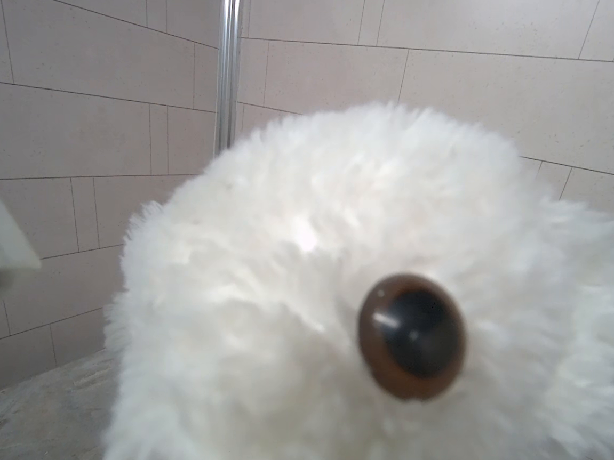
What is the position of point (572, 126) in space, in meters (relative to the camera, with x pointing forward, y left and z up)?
(0.496, -0.363, 0.130)

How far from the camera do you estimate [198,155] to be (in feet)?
2.841

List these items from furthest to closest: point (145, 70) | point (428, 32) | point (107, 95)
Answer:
point (145, 70)
point (107, 95)
point (428, 32)

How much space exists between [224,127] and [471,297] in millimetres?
879

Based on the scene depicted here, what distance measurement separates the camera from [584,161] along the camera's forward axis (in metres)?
0.490

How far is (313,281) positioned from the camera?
72mm

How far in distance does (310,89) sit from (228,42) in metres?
0.236

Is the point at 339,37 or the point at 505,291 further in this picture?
the point at 339,37

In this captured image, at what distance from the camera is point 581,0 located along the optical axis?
1.608 feet

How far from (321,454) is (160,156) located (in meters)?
0.820

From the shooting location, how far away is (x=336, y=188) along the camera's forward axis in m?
0.082

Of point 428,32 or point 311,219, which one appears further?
point 428,32

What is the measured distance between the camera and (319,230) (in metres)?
0.077

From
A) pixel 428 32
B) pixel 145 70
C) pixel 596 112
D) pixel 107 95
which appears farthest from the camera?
pixel 145 70

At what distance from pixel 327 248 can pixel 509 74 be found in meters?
0.596

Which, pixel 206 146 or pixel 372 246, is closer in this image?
pixel 372 246

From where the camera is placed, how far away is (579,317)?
0.277 feet

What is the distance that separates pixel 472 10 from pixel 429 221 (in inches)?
24.62

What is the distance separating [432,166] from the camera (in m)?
0.085

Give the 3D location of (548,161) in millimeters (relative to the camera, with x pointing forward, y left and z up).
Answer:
(516, -346, 89)

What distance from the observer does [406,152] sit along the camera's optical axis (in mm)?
86

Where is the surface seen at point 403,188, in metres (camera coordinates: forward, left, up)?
(0.081, -0.022, 0.008)
